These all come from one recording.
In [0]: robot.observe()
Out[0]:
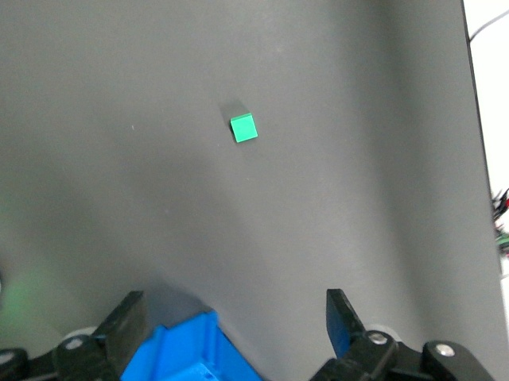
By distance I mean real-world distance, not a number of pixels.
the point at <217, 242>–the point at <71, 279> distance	0.30 m
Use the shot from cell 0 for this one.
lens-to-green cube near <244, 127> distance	0.49 m
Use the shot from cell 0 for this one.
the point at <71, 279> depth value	0.61 m
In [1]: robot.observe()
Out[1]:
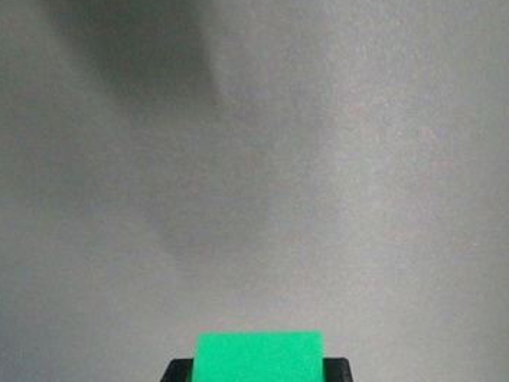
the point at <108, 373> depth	0.32 m
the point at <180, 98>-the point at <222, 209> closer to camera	the point at <180, 98>
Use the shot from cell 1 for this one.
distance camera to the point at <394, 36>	0.20 m
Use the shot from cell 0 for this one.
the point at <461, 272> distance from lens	0.68 m
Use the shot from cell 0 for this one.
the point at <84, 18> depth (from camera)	0.45 m
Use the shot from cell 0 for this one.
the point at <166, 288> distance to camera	0.63 m
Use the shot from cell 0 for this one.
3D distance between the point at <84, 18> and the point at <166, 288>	0.49 m
